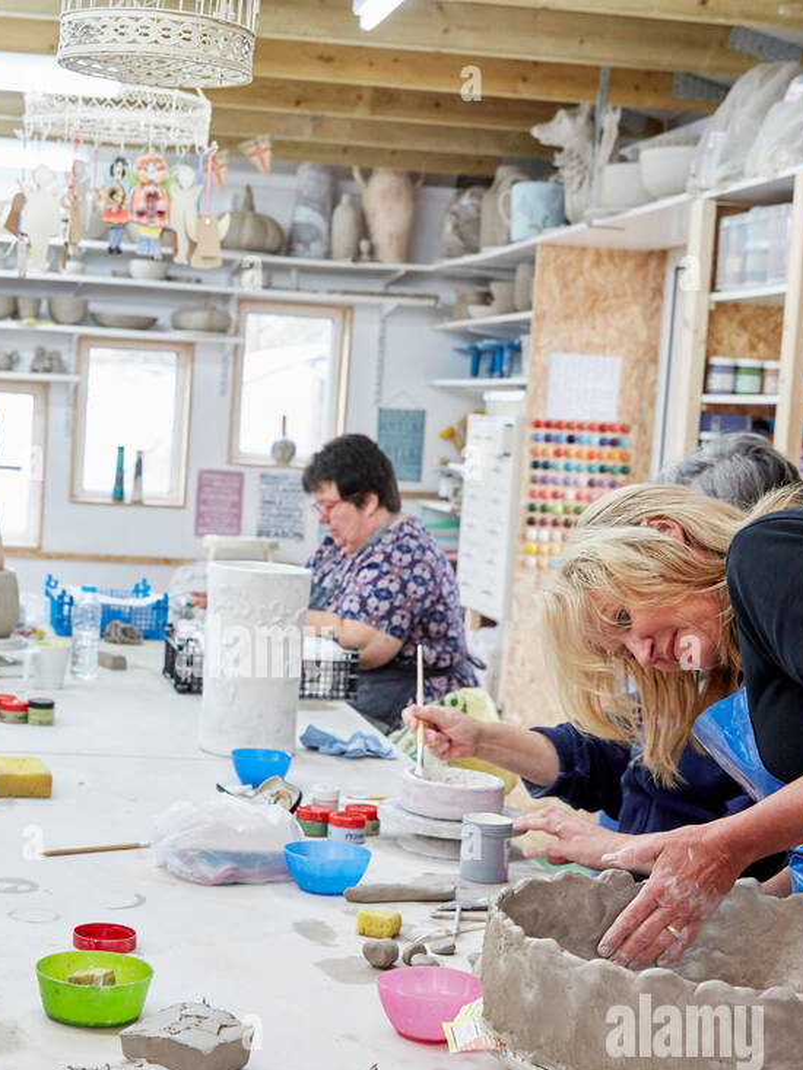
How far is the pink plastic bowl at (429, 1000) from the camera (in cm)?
192.2
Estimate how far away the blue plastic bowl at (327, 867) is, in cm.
254.5
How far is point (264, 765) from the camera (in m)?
3.223
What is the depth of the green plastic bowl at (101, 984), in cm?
189.9
